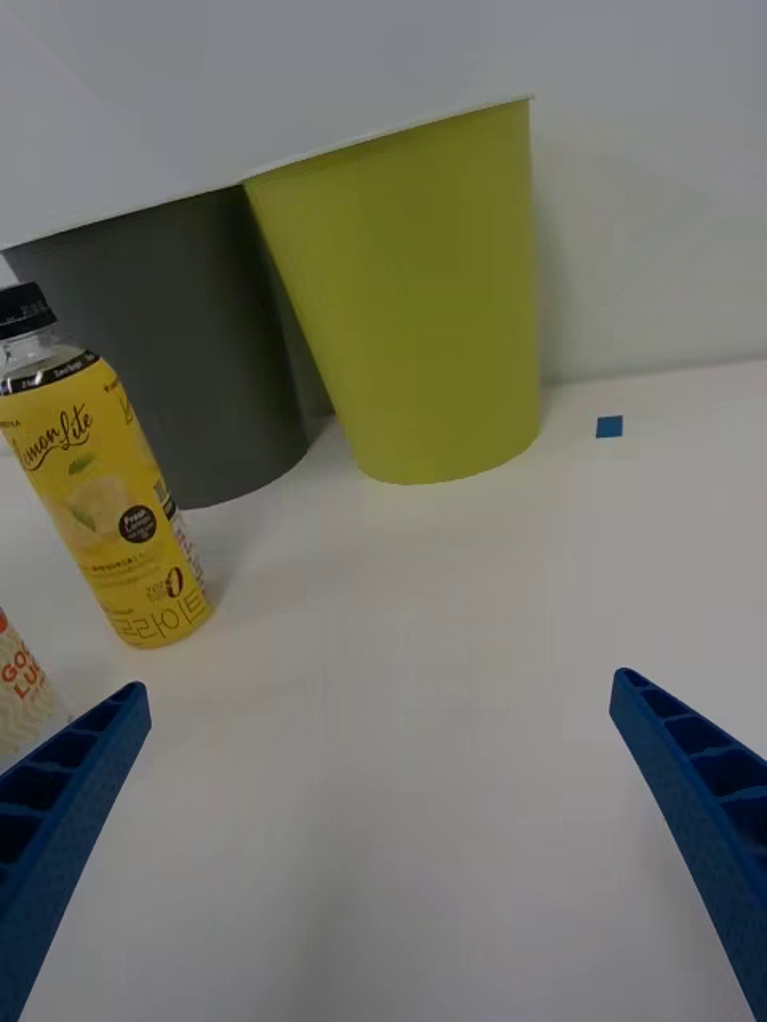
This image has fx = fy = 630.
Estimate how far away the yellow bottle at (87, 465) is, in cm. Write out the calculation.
Real size: about 6.0 cm
Opposite edges: (39, 492), (143, 435)
Size in pixels = sqrt((143 - 39)^2 + (492 - 435)^2) = 119 px
Depth = focal length * real size / size in pixels = 630 * 6.0 / 119 = 31.8 cm
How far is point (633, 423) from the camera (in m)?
0.479
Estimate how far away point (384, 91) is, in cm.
48.1
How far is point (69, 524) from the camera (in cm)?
33.1
